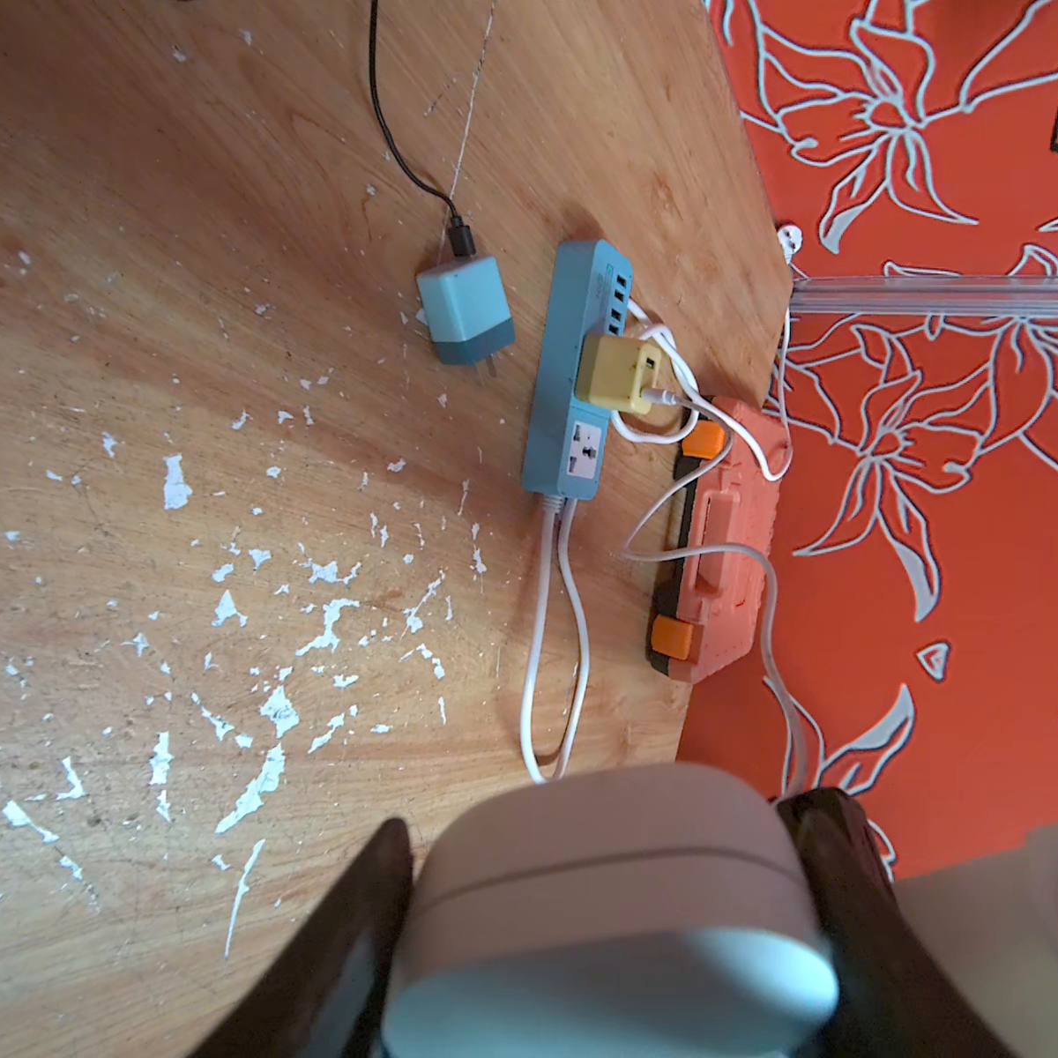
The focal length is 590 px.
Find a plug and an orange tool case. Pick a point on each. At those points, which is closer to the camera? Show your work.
Plug: at (618, 361), depth ≈ 36.6 cm
Orange tool case: at (706, 600), depth ≈ 58.5 cm
Depths: 36.6 < 58.5
Answer: plug
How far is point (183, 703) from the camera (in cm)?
24.2
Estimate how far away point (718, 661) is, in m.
0.635
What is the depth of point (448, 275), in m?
0.291
